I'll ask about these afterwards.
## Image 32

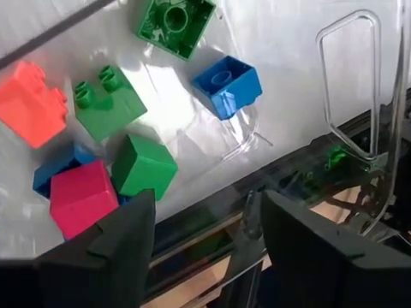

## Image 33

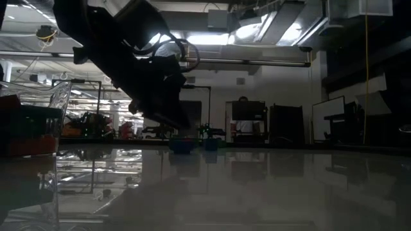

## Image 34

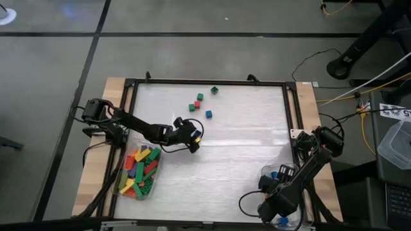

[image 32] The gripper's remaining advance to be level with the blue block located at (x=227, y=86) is 8 cm.
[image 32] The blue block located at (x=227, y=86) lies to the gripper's right.
